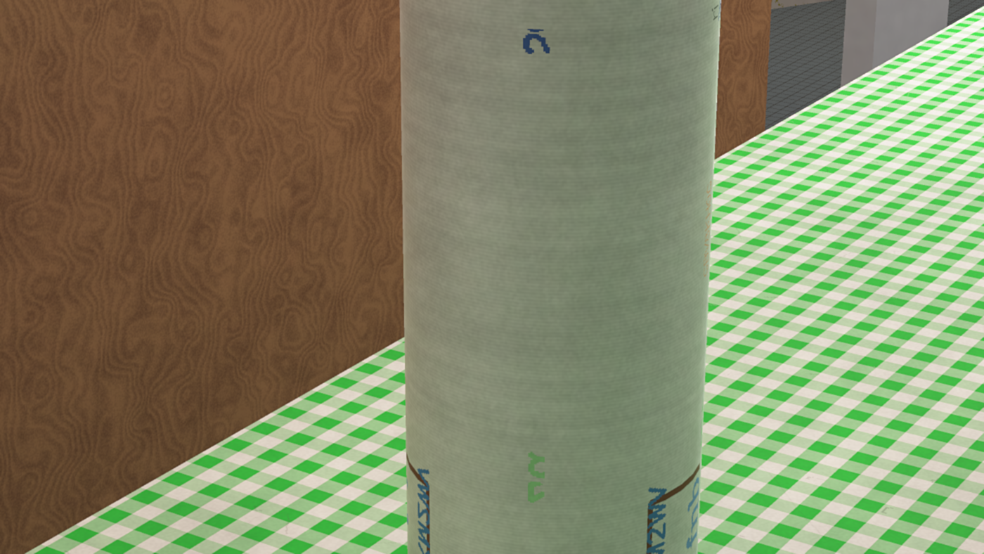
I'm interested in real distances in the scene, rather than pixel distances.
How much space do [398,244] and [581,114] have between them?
1.906ft

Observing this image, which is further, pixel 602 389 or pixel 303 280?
pixel 303 280

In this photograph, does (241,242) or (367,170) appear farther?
(367,170)

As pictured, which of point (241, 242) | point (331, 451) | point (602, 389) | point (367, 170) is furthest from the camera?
point (367, 170)

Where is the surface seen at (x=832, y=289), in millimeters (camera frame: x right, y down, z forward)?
(88, 3, 547)

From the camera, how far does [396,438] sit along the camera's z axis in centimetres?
46.5

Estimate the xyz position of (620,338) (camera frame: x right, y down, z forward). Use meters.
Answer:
(0.021, 0.010, 0.347)

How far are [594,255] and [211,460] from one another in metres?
0.144

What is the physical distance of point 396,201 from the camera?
901 millimetres

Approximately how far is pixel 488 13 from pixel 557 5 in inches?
0.43

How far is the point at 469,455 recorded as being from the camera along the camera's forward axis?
1.172 ft

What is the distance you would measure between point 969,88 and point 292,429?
13.37 inches

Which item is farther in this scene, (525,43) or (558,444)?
(558,444)

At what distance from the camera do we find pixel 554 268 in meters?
0.340

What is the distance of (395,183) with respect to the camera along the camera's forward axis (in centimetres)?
89.7

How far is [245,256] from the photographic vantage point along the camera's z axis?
2.688 feet

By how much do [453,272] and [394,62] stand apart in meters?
0.539

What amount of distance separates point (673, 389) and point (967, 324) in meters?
0.190

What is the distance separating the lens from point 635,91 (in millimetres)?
332

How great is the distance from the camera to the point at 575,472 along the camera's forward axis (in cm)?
35.4

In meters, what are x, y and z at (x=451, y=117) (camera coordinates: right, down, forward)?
(-0.006, -0.025, 0.338)

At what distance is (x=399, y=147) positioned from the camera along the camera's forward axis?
89.4 cm

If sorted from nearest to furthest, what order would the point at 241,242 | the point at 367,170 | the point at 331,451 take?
the point at 331,451 < the point at 241,242 < the point at 367,170
